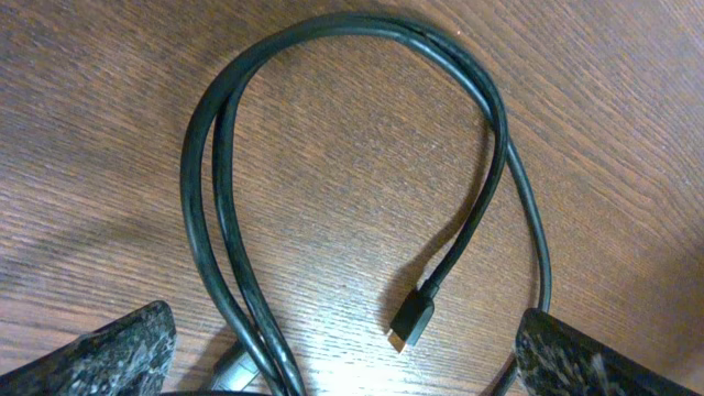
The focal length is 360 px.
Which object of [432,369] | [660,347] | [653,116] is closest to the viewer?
[432,369]

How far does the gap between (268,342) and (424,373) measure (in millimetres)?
95

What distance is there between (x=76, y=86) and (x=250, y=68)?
0.054 m

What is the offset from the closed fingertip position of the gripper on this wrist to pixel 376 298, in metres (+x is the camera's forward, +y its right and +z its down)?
(0.071, 0.012, 0.013)

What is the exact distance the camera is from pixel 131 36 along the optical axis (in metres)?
0.115

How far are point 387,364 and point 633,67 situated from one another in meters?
0.210

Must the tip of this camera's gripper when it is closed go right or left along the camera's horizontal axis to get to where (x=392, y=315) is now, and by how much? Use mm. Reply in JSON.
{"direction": "right", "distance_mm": 20}

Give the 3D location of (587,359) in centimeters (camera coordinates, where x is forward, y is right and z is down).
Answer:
(7.0, 4.7, 3.2)

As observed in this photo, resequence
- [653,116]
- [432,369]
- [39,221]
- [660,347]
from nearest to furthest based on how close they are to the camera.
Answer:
1. [39,221]
2. [432,369]
3. [653,116]
4. [660,347]

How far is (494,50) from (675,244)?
0.205 metres

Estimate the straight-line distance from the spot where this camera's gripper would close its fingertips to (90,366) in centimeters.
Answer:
5.6

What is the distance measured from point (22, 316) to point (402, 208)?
0.472 feet

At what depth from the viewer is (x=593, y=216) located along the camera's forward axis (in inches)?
8.23

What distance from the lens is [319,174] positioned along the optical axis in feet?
0.477

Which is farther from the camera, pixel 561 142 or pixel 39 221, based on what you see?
pixel 561 142

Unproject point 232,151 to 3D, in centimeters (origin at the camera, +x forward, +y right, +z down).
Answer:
(12.5, -4.2, -1.7)

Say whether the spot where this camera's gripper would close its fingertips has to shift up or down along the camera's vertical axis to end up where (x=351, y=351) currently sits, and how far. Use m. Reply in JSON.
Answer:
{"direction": "down", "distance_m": 0.037}

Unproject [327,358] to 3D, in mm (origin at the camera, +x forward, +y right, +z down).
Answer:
(163, -12, 73)

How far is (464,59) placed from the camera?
15.0 cm

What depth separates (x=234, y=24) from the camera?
125 millimetres

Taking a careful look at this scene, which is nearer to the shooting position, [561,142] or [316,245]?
[316,245]

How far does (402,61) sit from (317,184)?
0.205 ft

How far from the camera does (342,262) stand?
156 mm

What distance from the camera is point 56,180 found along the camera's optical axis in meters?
0.115

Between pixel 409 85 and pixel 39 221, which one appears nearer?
pixel 39 221

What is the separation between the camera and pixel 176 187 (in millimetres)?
127

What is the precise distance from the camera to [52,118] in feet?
0.365
